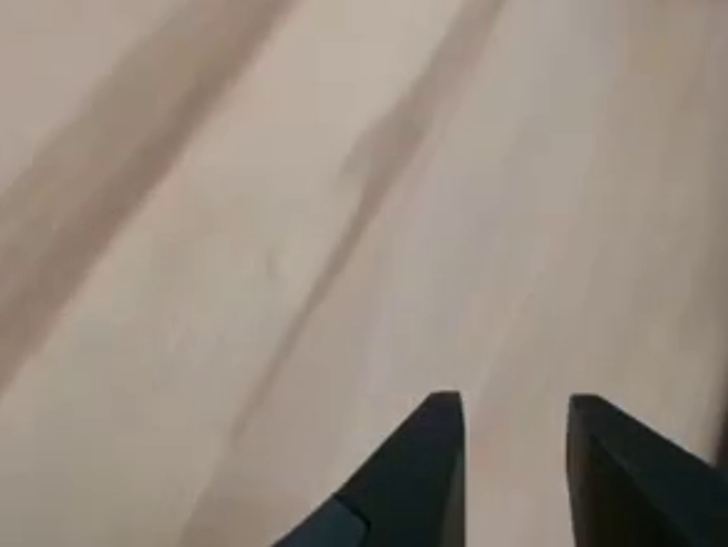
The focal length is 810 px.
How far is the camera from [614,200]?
0.779ft

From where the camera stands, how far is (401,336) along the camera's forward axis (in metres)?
0.210

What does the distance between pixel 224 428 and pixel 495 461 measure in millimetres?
70

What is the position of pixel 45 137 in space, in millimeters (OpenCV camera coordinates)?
(-77, -33, 204)

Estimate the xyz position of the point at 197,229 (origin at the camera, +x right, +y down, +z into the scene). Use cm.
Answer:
(-4.1, -1.1, 20.6)

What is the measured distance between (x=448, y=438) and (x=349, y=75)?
0.162 metres

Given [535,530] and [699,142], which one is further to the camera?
[699,142]

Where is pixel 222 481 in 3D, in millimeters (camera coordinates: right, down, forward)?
(-32, 48, 189)

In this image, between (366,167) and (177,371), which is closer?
(177,371)

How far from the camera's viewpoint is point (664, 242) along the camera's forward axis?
0.237 meters

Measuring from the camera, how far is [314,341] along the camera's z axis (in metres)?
0.204

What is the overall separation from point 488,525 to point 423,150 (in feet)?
0.341

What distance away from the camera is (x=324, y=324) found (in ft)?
0.677

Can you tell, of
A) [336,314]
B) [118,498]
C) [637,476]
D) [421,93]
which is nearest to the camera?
[637,476]

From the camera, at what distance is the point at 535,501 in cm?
20.6

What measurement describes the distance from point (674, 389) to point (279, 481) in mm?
116

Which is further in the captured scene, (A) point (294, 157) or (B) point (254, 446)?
(A) point (294, 157)

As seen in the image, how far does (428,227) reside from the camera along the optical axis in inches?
8.75

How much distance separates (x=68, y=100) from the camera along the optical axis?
208 mm

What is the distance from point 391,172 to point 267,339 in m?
0.059

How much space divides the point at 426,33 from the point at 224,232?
0.284 feet

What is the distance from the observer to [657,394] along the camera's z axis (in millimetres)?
224

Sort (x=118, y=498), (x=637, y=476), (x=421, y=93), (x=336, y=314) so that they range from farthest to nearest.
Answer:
(x=421, y=93) → (x=336, y=314) → (x=118, y=498) → (x=637, y=476)
